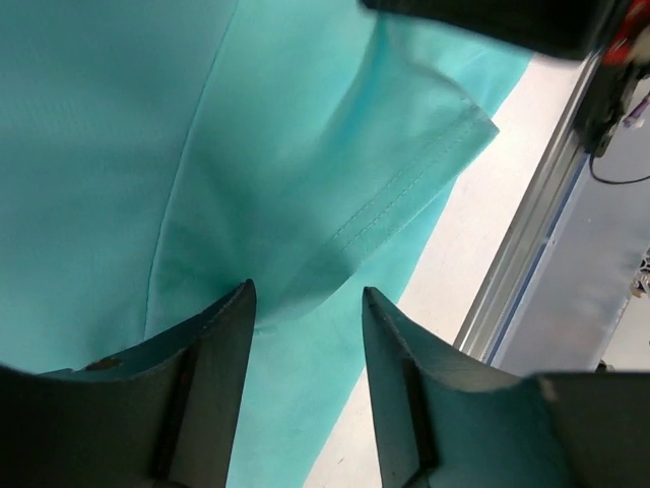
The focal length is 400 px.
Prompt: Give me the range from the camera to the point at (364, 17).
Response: 15.2 centimetres

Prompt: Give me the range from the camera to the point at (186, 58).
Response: 11.8 centimetres

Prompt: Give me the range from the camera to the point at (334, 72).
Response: 15.2 centimetres

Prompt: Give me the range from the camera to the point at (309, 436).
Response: 22.3 centimetres

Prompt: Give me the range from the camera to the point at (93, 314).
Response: 12.4 centimetres

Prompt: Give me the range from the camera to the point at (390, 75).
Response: 17.0 centimetres

